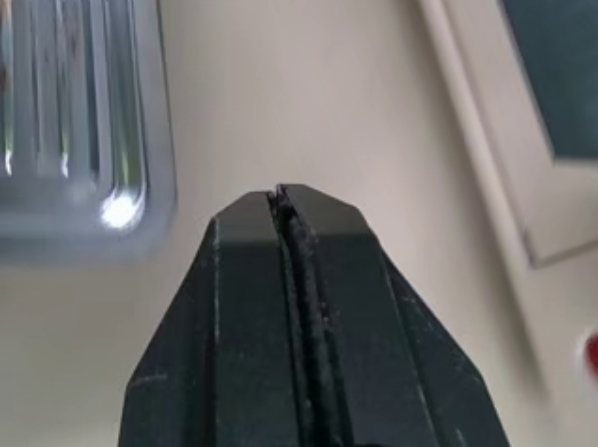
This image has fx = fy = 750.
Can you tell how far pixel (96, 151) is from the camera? 0.189m.
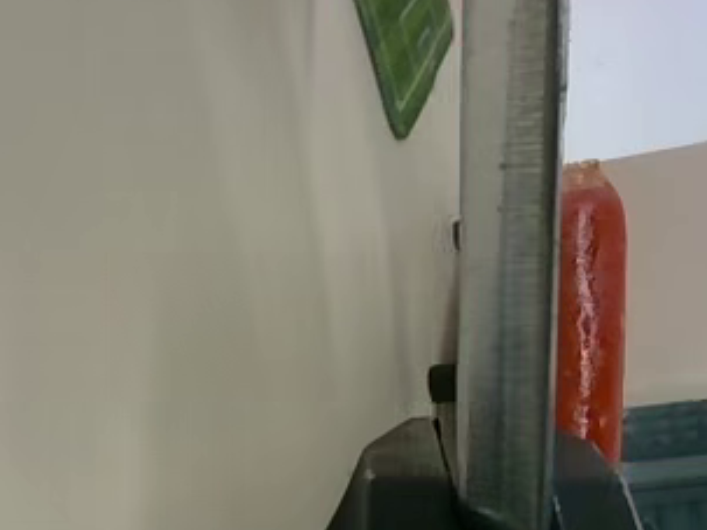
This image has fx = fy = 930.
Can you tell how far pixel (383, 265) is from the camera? 0.322m.
